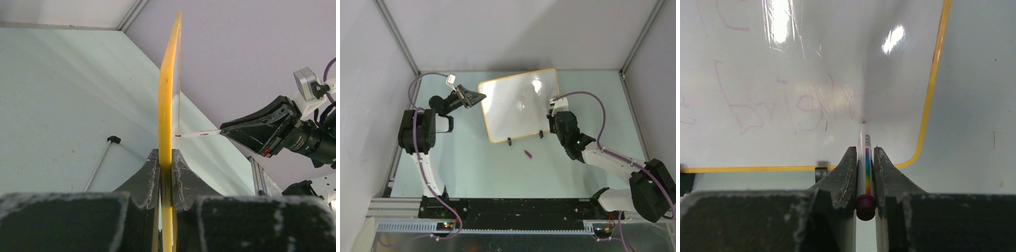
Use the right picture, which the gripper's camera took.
Q1. Which of these is closer to the viewer: the slim marker @ (866, 168) or the spot at pixel (955, 59)?
A1. slim marker @ (866, 168)

Q2. How much distance separates the camera from the spot at pixel (725, 212)? Measure in centimetres.
A2. 3.5

Q3. From the camera's point of view, is the spot at pixel (876, 20) more than 30 cm away?
A3. no

Q4. Roughly how far is the slim marker @ (866, 168) from the spot at pixel (822, 165) in the actual scene? Measure in centimetres.
A4. 14.5

Q5. Does the camera see the spot at pixel (822, 165) from a shorter distance than the spot at pixel (807, 54)?
A5. no

Q6. Using depth, how far is the spot at pixel (807, 54) from the spot at pixel (955, 59)? Measure in centimetres.
A6. 24.6

